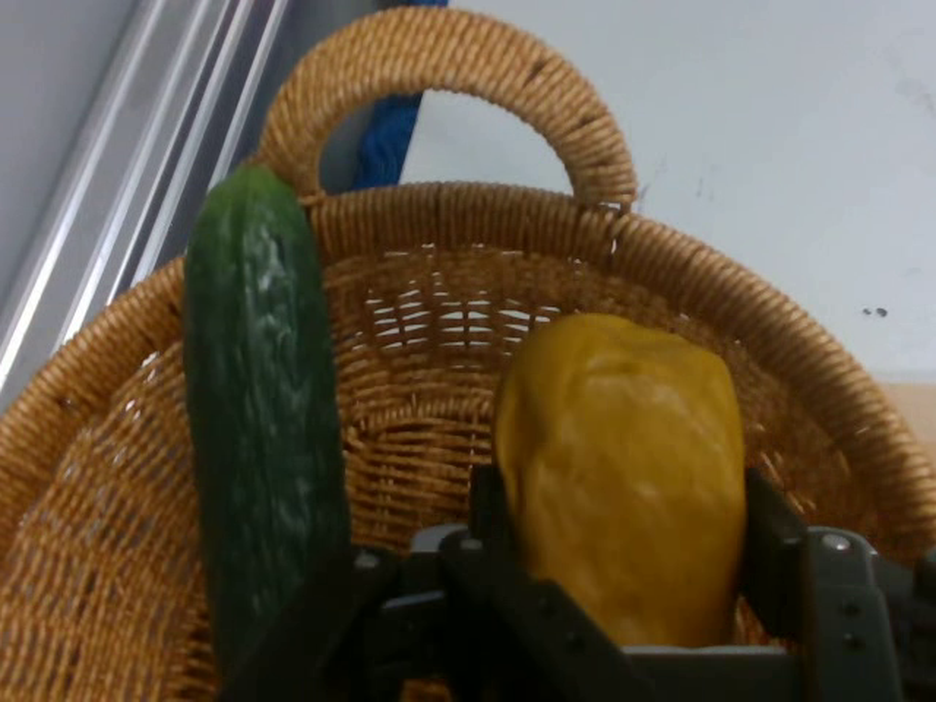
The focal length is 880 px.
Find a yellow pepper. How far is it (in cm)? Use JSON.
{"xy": [619, 445], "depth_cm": 15.3}
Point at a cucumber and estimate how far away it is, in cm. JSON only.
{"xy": [261, 402], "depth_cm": 21.2}
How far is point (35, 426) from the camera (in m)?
0.260
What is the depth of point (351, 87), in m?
0.223
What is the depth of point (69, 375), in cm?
26.5
